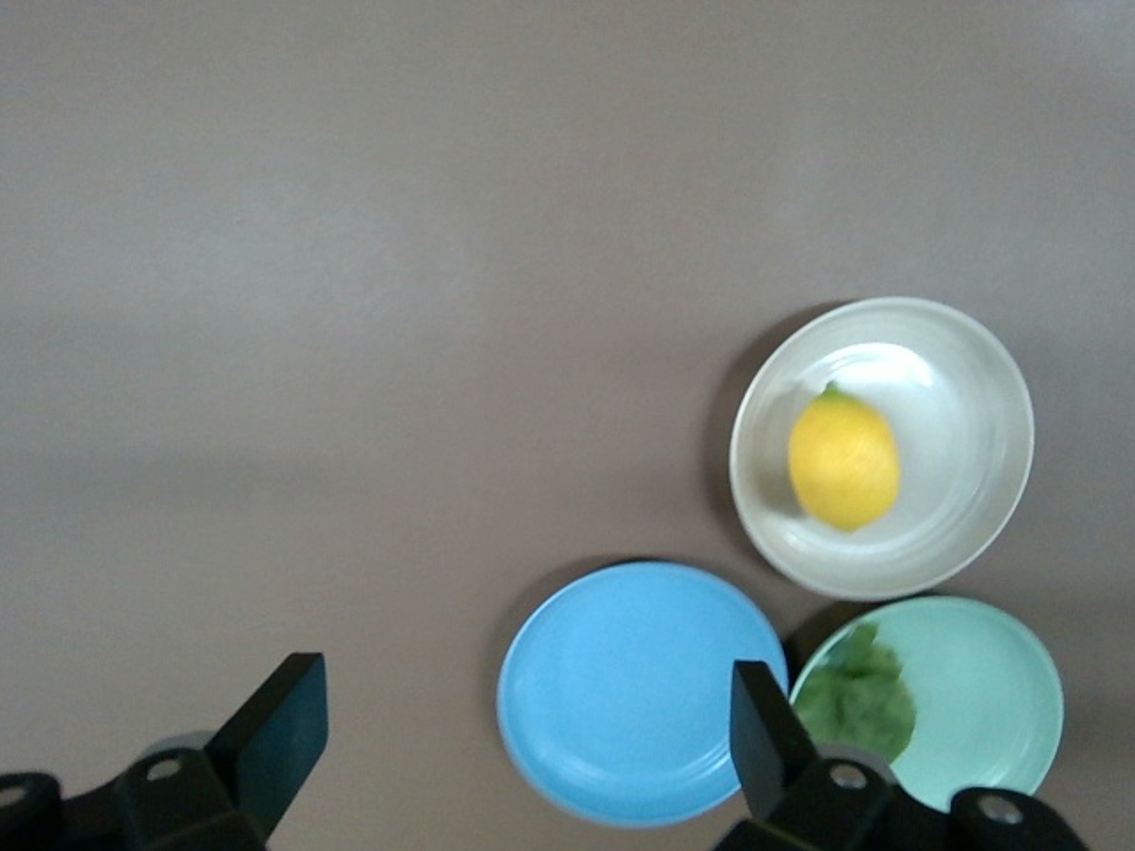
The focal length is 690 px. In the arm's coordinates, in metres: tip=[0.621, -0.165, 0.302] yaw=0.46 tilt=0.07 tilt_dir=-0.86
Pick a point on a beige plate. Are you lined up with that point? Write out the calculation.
Beige plate: pixel (967, 383)
Going straight down, the gripper lands at: (550, 456)
Error right in the image ~ 0.273 m
Error up in the image ~ 0.046 m
Image right, in the arm's axes = (cos(yaw), sin(yaw)) = (cos(0.46), sin(0.46)) = (0.896, 0.444)
Image up, in the arm's axes = (-sin(yaw), cos(yaw)) = (-0.444, 0.896)
Move = error right * image right + error up * image up = 0.273 * (0.896, 0.444) + 0.046 * (-0.444, 0.896) = (0.224, 0.162) m
Goal = tip + move = (0.621, -0.165) + (0.224, 0.162) = (0.845, -0.003) m
Distance to move = sqrt(0.224**2 + 0.162**2) = 0.276 m
Lined up (within 0.02 m)? 0.276 >= 0.02, so no
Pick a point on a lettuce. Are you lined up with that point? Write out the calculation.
Lettuce: pixel (859, 699)
Going straight down, the gripper lands at: (550, 456)
Error right in the image ~ 0.214 m
Error up in the image ~ -0.175 m
Image right, in the arm's axes = (cos(yaw), sin(yaw)) = (cos(0.46), sin(0.46)) = (0.896, 0.444)
Image up, in the arm's axes = (-sin(yaw), cos(yaw)) = (-0.444, 0.896)
Move = error right * image right + error up * image up = 0.214 * (0.896, 0.444) + (-0.175) * (-0.444, 0.896) = (0.269, -0.062) m
Goal = tip + move = (0.621, -0.165) + (0.269, -0.062) = (0.890, -0.227) m
Distance to move = sqrt(0.269**2 + (-0.062)**2) = 0.276 m
Lined up (within 0.02 m)? 0.276 >= 0.02, so no
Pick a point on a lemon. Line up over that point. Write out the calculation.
Lemon: pixel (841, 460)
Going straight down, the gripper lands at: (550, 456)
Error right in the image ~ 0.175 m
Error up in the image ~ 0.005 m
Image right, in the arm's axes = (cos(yaw), sin(yaw)) = (cos(0.46), sin(0.46)) = (0.896, 0.444)
Image up, in the arm's axes = (-sin(yaw), cos(yaw)) = (-0.444, 0.896)
Move = error right * image right + error up * image up = 0.175 * (0.896, 0.444) + 0.005 * (-0.444, 0.896) = (0.155, 0.082) m
Goal = tip + move = (0.621, -0.165) + (0.155, 0.082) = (0.776, -0.083) m
Distance to move = sqrt(0.155**2 + 0.082**2) = 0.175 m
Lined up before the move (within 0.02 m)? 0.175 >= 0.02, so no
